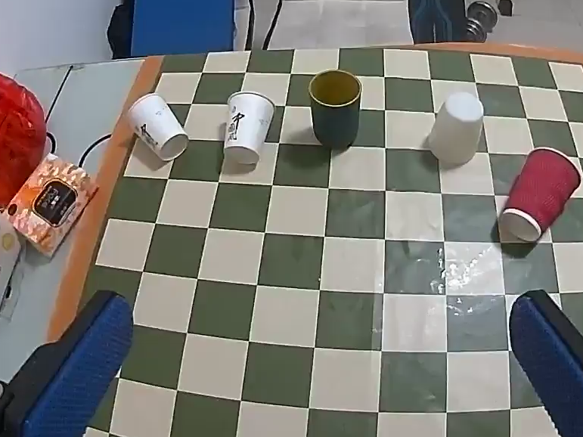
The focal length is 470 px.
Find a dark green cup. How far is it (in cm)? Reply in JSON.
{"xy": [335, 108], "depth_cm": 60.0}
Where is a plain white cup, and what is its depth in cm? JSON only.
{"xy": [457, 127], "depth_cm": 60.6}
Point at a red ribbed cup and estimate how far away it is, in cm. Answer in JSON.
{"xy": [539, 193], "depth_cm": 55.0}
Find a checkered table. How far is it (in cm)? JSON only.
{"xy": [354, 326], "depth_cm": 53.1}
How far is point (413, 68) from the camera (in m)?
0.780
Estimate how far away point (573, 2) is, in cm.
210.2
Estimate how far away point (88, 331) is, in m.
0.092
